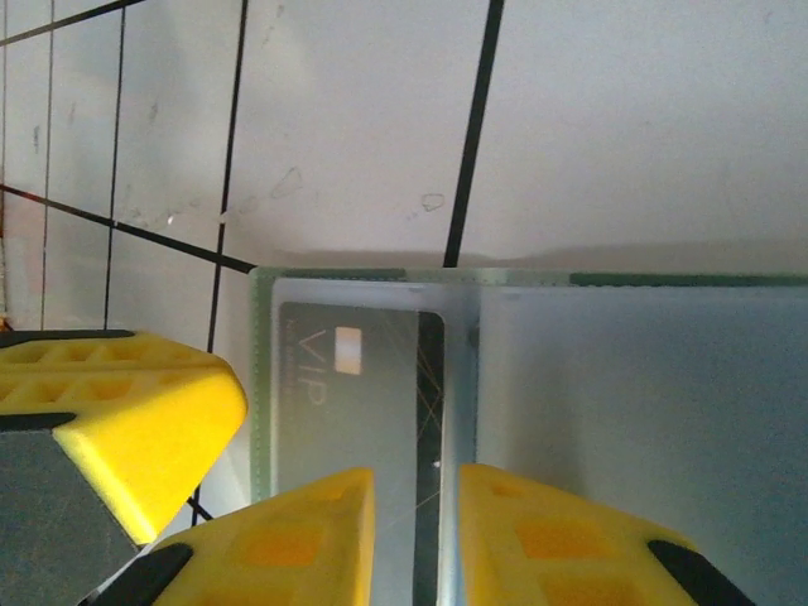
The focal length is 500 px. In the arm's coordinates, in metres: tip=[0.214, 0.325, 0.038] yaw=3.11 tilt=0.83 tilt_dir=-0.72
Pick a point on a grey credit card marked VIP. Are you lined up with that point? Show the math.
Grey credit card marked VIP: at (341, 379)
Spot straight below the gripper: (456, 474)
Error right in the picture ≈ -0.032 m
Error up in the picture ≈ 0.018 m
Picture right, in the arm's axes = (cos(yaw), sin(yaw)) = (cos(3.11), sin(3.11)) = (-1.000, 0.032)
Picture up, in the arm's axes = (-sin(yaw), cos(yaw)) = (-0.032, -1.000)
Move = error right * picture right + error up * picture up = -0.032 * (-1.000, 0.032) + 0.018 * (-0.032, -1.000) = (0.031, -0.019) m
Goal = tip + move = (0.214, 0.325) + (0.031, -0.019) = (0.245, 0.306) m
Length of the move = sqrt(0.031^2 + (-0.019)^2) = 0.036 m
Lined up (within 0.02 m)? 0.036 >= 0.02, so no
